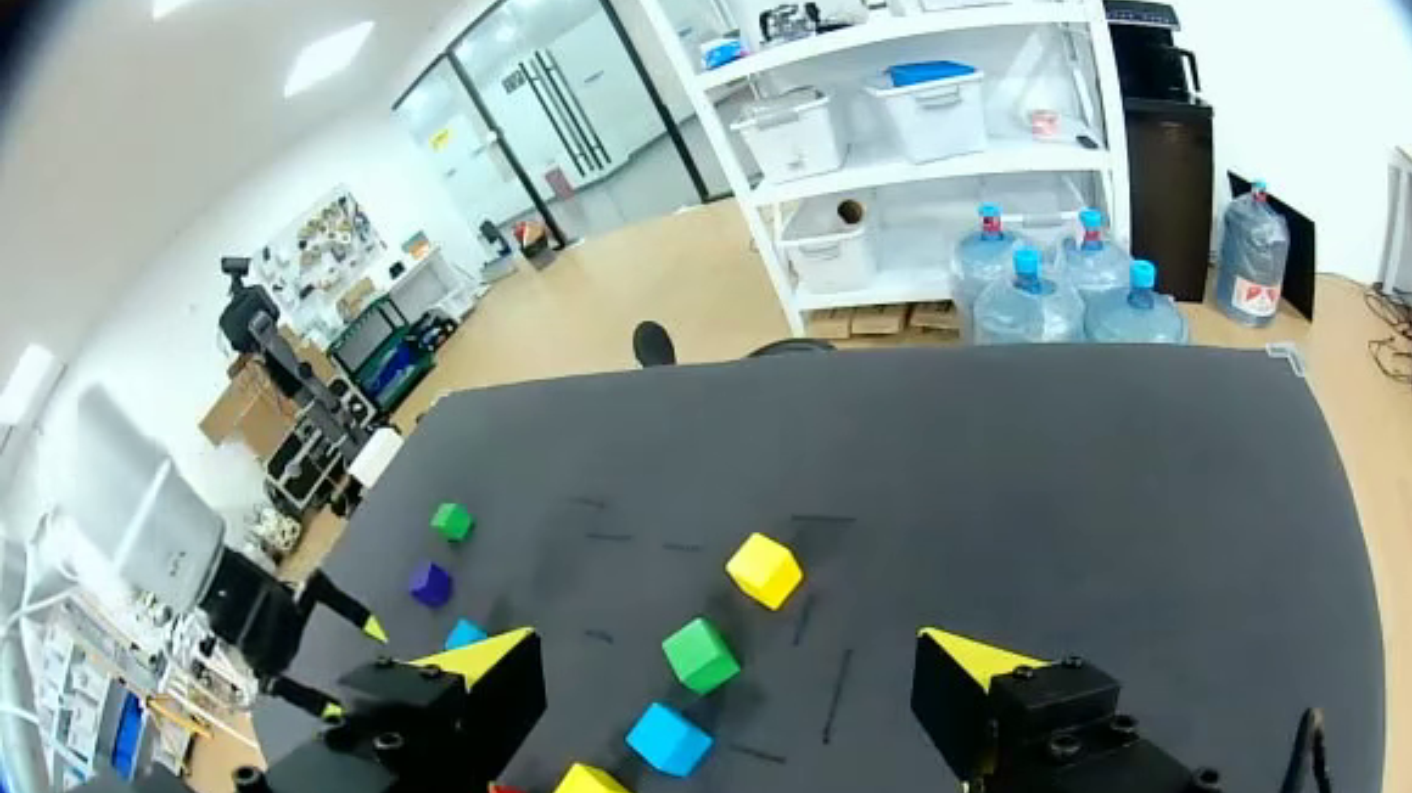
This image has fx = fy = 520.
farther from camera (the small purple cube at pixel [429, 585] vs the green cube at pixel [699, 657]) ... small purple cube
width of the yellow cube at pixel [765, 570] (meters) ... 0.042
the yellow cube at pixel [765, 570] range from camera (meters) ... 0.298
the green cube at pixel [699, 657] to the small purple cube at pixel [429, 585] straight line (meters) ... 0.315
